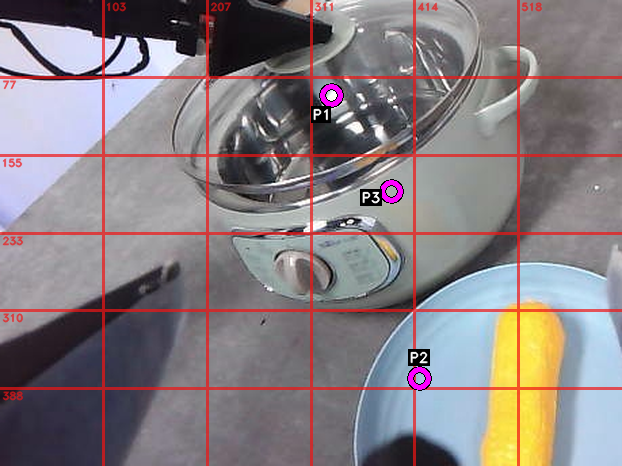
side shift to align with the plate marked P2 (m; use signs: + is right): 0.013
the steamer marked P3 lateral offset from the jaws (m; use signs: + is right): -0.005
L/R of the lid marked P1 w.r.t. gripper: left
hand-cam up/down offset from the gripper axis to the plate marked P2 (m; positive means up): -0.207
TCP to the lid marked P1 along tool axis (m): 0.416
